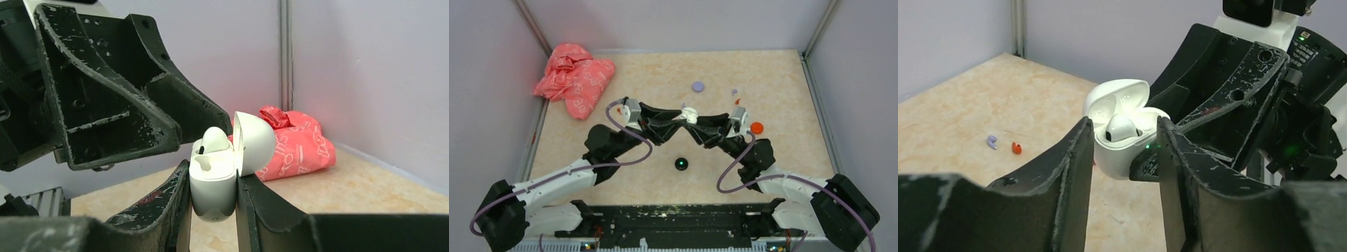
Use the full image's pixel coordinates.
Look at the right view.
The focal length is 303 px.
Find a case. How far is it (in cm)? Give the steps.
Location: (1118, 158)
Endpoints: (1084, 100), (1149, 144)
Size in pixels = √((1149 - 1084)² + (144 - 100)²) = 78 px
Real size ≈ 4.0 cm
Depth = focal length × real size / size in pixels = 303 × 4.0 / 78 = 15.5 cm
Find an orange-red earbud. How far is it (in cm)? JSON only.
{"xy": [1015, 147], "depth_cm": 55.1}
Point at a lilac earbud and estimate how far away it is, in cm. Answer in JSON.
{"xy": [991, 140], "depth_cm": 56.5}
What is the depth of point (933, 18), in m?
0.646
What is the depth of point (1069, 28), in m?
0.841
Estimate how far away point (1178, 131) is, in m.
0.123
